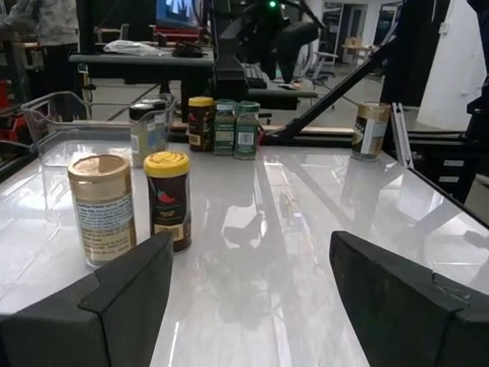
Which side edge of the frame is the tan-lidded jar at [102, 208] farthest from: right or left?
a) left
b) right
Answer: b
From the wrist camera's view, which side of the tan-lidded jar at [102, 208] faces away from the gripper: right or left?
a) left
b) right
Answer: a
Going by the picture, should the yellow-lidded jar at [167, 201] be shifted left or right to make it less off-centre?
a) left
b) right
Answer: b
